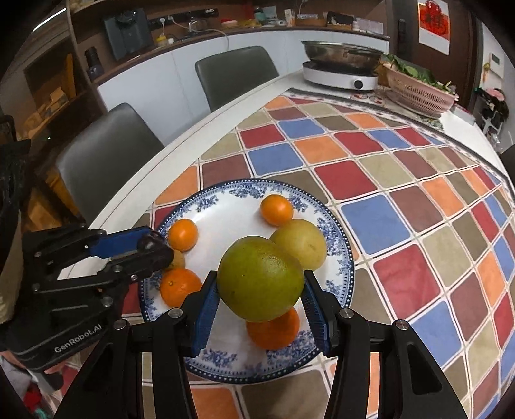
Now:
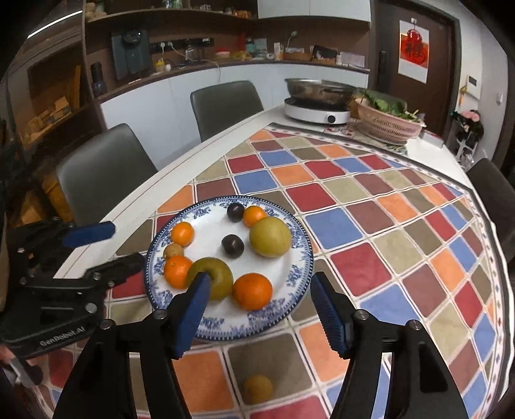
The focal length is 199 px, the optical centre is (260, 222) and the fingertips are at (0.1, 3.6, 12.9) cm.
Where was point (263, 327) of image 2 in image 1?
[286, 368]
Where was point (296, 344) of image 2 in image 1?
[324, 381]
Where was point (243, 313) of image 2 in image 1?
[261, 350]
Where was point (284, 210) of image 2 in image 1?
[315, 200]
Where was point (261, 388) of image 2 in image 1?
out of view
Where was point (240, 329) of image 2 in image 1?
[257, 369]
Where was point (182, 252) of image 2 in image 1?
[182, 260]
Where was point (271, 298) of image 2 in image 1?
[298, 330]
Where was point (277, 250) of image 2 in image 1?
[308, 265]
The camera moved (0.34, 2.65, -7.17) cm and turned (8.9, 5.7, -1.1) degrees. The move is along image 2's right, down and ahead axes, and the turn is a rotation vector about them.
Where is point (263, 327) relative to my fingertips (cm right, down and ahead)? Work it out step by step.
Same point in image 1: (286, 368)
Lens distortion: too large to triangulate
Estimated depth ≈ 17.5 cm
Right of the camera ≈ 0.3 cm
Down from the camera ≈ 10.2 cm
From the fingertips = (right, down, depth) − fingertips = (0.3, 10.2, 17.5) − (0.1, 3.6, 12.9) = (0.2, 6.6, 4.6) cm
Between the fingers? no
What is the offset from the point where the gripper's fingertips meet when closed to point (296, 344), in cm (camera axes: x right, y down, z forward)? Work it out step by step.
Same point in image 1: (324, 381)
Lens distortion: too large to triangulate
Estimated depth ≈ 17.1 cm
Right of the camera ≈ 3.6 cm
Down from the camera ≈ 12.3 cm
From the fingertips = (right, down, depth) − fingertips = (3.6, 12.3, 17.1) − (0.1, 3.6, 12.9) = (3.5, 8.7, 4.2) cm
Between the fingers? no
